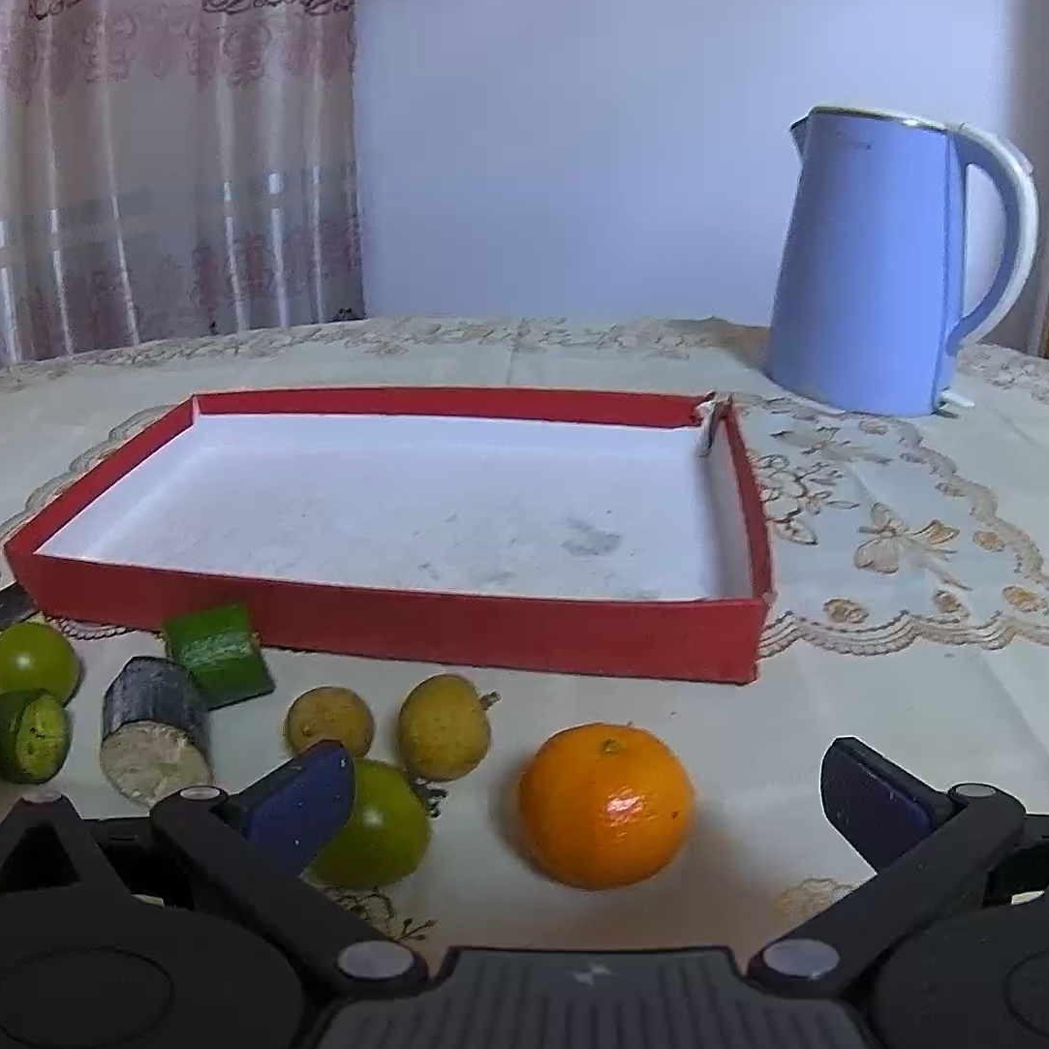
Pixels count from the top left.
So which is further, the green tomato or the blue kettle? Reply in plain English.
The blue kettle, by depth.

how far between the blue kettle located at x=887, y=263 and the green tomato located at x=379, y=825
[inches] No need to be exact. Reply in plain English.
Roughly 18 in.

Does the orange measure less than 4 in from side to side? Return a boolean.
true

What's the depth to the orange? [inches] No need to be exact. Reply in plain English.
Its depth is about 6 in.

